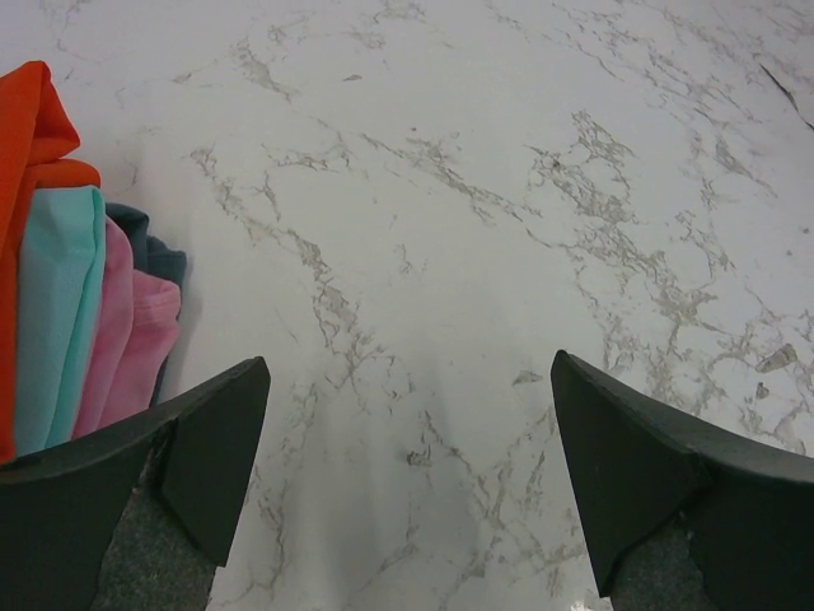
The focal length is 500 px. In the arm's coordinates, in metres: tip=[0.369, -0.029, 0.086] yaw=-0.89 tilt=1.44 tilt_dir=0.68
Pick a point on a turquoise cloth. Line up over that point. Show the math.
Turquoise cloth: pixel (60, 274)
Spot straight below the gripper: (407, 444)
Gap right in the image ≈ -0.115 m
Gap up in the image ≈ 0.033 m
Image right, in the arm's axes = (cos(yaw), sin(yaw)) = (cos(-0.89), sin(-0.89)) = (0.629, -0.777)
Image up, in the arm's axes = (-sin(yaw), cos(yaw)) = (0.777, 0.629)
Move = gap right * image right + gap up * image up = -0.115 * (0.629, -0.777) + 0.033 * (0.777, 0.629) = (-0.047, 0.110) m
Goal = tip + move = (0.369, -0.029) + (-0.047, 0.110) = (0.322, 0.081) m
Distance to move = sqrt((-0.047)^2 + 0.110^2) = 0.120 m
Already lined up (within 0.02 m)? 0.120 >= 0.02, so no
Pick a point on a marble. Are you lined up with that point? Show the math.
Marble: pixel (420, 196)
Spot straight below the gripper: (407, 444)
Gap right in the image ≈ 0.006 m
Gap up in the image ≈ 0.139 m
Image right, in the arm's axes = (cos(yaw), sin(yaw)) = (cos(-0.89), sin(-0.89)) = (0.629, -0.777)
Image up, in the arm's axes = (-sin(yaw), cos(yaw)) = (0.777, 0.629)
Move = gap right * image right + gap up * image up = 0.006 * (0.629, -0.777) + 0.139 * (0.777, 0.629) = (0.112, 0.083) m
Goal = tip + move = (0.369, -0.029) + (0.112, 0.083) = (0.481, 0.054) m
Distance to move = sqrt(0.112^2 + 0.083^2) = 0.139 m
Lined up (within 0.02 m)? 0.139 >= 0.02, so no
